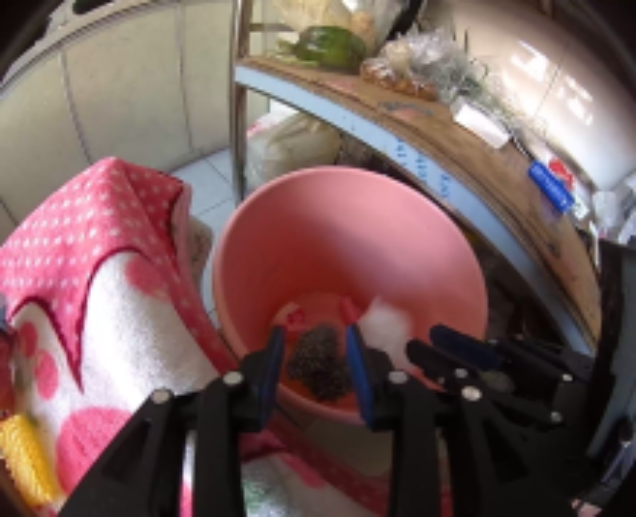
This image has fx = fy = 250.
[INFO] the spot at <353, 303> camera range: 40 cm
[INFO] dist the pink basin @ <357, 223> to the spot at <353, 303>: 16 cm
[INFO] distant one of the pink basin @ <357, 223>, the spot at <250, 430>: the pink basin @ <357, 223>
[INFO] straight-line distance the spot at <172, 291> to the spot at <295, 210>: 15 cm
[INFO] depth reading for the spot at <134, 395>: 7 cm
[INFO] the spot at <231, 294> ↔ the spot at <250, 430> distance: 11 cm
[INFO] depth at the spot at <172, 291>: 14 cm
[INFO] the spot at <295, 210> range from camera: 25 cm
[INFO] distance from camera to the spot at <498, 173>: 18 cm
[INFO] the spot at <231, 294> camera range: 16 cm
